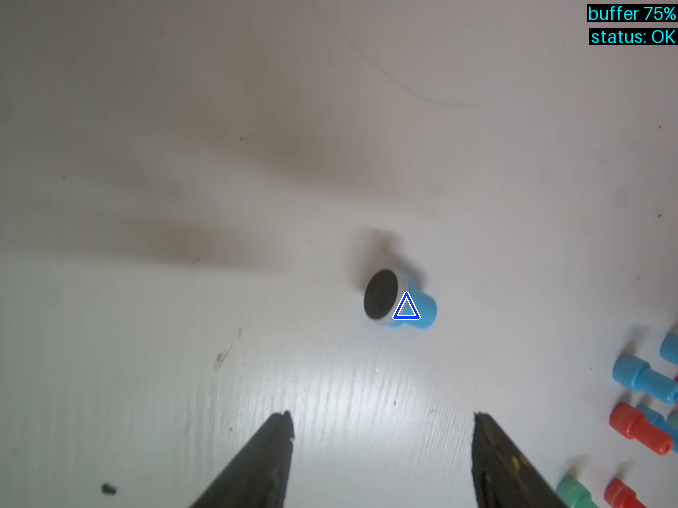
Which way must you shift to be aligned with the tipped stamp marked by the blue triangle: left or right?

Right, that's it.

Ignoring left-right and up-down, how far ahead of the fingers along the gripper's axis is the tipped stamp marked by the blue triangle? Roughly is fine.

It's 5cm.

